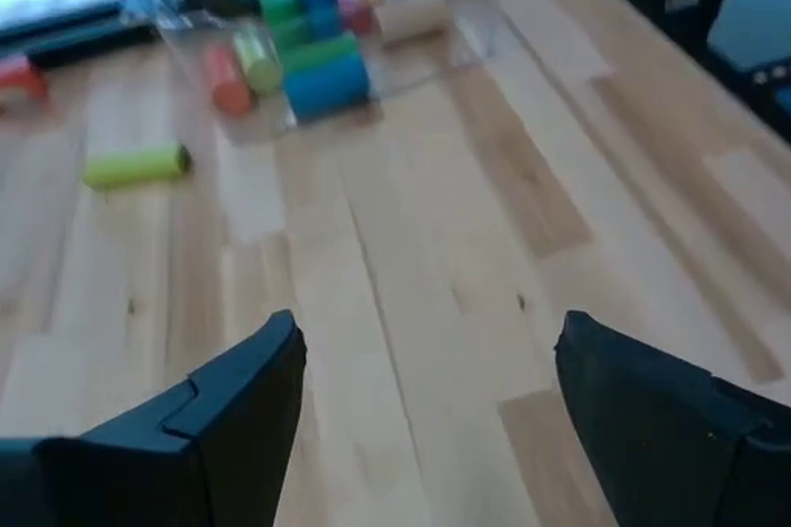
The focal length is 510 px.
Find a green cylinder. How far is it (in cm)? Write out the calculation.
Pixel: (135, 164)
Opposite edges: (83, 175), (191, 157)
Apparent span = √((191 − 83)² + (175 − 157)²) = 109 px
True span ≈ 8.0 cm
Depth = focal length × true span ÷ apparent span = 510 × 8.0 ÷ 109 = 37.4 cm
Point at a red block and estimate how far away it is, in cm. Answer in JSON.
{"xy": [0, 83], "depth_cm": 45.2}
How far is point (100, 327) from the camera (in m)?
0.305
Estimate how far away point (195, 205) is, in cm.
35.6
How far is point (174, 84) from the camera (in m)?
0.453
